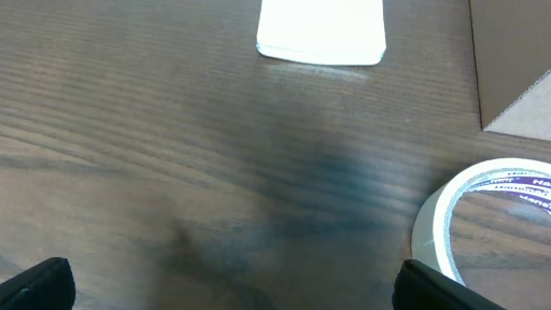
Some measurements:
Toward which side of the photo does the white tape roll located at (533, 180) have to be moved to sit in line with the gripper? Left
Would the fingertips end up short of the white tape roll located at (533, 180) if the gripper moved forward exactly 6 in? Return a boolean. False
